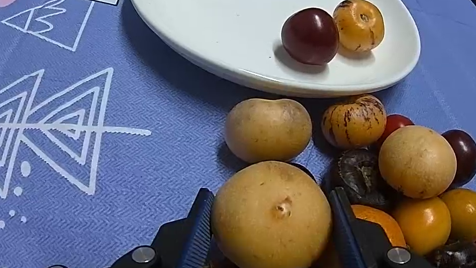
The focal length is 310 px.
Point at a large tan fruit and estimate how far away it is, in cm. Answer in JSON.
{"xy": [272, 219], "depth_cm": 9.8}
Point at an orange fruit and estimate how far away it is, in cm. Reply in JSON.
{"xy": [422, 221], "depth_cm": 14.0}
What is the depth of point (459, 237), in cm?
15.1
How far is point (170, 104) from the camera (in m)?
0.182
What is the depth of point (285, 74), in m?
0.213
